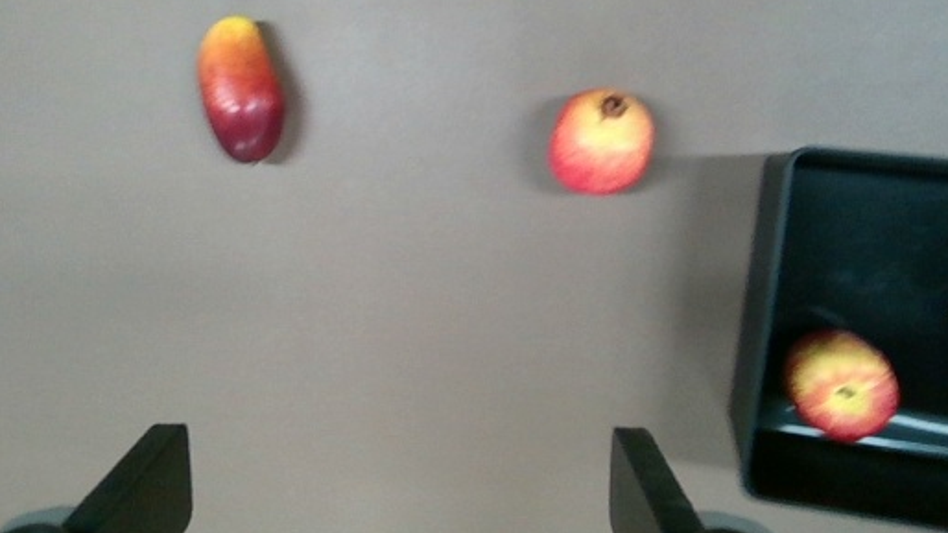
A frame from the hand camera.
the apple at pixel 841,386 ahead of fingertips along the gripper's pointing direction	32 centimetres.
the apple at pixel 841,386 lateral position vs fingertips	29 centimetres right.
